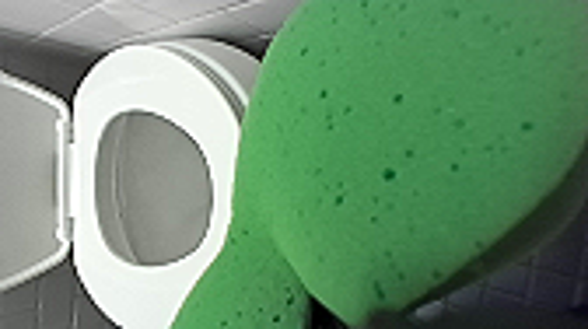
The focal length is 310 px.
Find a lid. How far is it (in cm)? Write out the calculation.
Position in the image: (33, 110)
Opposite edges: (34, 85), (34, 274)
Span in pixels = 274 - 85 = 189 px
Physical span ≈ 31.0 cm
Distance from the camera = focal length * physical span / span in pixels = 310 * 31.0 / 189 = 50.8 cm
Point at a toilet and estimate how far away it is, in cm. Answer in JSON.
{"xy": [117, 173], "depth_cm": 53.9}
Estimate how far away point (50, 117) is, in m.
0.519
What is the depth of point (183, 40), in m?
0.370
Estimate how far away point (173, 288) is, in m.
0.354
